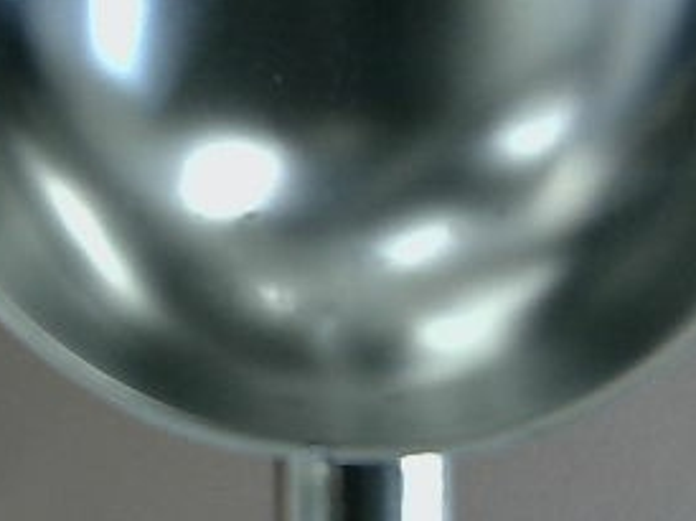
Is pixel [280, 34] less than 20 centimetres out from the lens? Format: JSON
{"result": true}
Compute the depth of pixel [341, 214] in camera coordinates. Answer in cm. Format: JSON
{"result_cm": 13.1}
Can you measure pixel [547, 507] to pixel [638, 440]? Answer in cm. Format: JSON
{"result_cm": 3.1}
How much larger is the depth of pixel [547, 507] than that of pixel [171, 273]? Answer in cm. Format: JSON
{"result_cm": 20.4}
